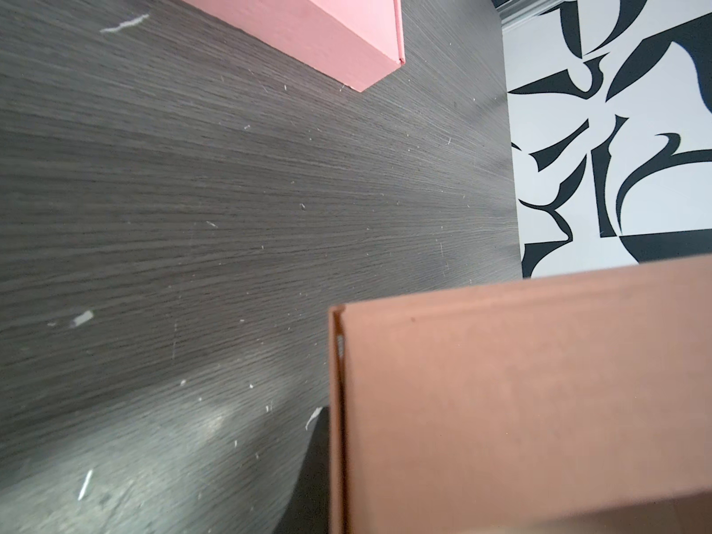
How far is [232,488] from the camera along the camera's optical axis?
152 millimetres

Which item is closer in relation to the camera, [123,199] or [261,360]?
[123,199]

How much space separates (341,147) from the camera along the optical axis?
0.734 feet

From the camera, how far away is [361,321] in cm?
6.5

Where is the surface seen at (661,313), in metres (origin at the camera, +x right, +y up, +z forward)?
(0.064, -0.009, 0.066)

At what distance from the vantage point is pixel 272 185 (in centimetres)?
17.6

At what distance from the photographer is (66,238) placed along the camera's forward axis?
4.17 inches

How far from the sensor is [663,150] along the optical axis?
0.540 metres

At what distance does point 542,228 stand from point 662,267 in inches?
26.92

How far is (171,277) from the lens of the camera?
0.435ft

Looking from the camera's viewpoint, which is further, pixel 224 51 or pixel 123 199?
pixel 224 51

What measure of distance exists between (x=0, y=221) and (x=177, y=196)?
5.6cm

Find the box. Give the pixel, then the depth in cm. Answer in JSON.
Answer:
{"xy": [531, 393], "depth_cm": 5.8}

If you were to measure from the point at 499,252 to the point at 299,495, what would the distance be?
53.1cm

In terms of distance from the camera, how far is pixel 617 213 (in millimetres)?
586

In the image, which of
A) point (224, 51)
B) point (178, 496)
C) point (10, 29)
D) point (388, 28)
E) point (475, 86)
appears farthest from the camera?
point (475, 86)

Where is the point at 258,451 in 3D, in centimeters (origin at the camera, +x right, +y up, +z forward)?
(-5.3, -9.3, 16.4)

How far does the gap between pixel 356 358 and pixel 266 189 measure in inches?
5.37
